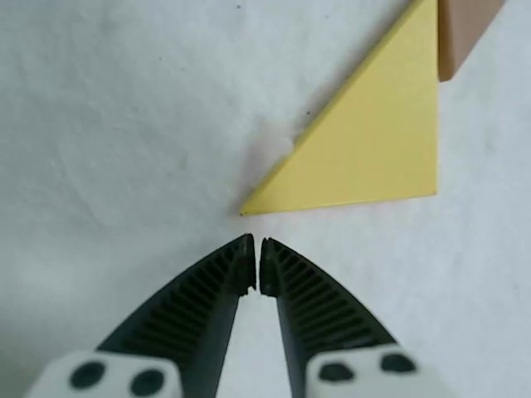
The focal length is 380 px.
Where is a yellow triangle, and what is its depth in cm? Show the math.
Location: (373, 150)
Endpoints: (331, 101), (436, 189)
Apparent size = √((436 - 331)² + (189 - 101)²) = 137 px
Physical size ≈ 5.2 cm
Distance from the camera = focal length × physical size / apparent size = 380 × 5.2 / 137 = 14.4 cm
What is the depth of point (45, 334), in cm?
13.3
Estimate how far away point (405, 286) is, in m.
0.153
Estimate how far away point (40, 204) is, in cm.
12.6
